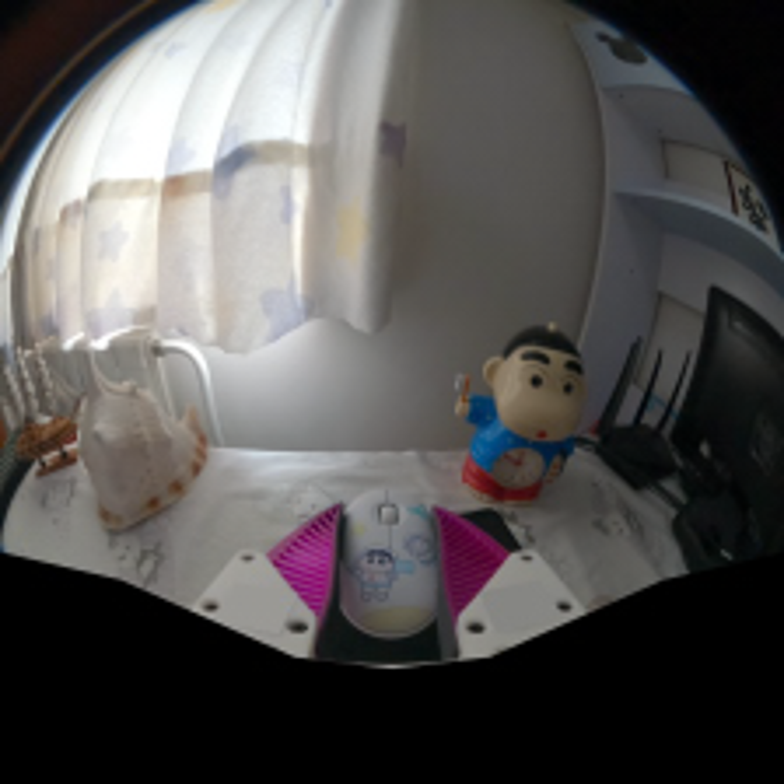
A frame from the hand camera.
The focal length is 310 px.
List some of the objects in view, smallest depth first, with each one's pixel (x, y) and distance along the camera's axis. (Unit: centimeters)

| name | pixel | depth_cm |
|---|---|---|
| cartoon boy figurine | [533, 407] | 28.3 |
| black wireless router | [638, 449] | 43.7 |

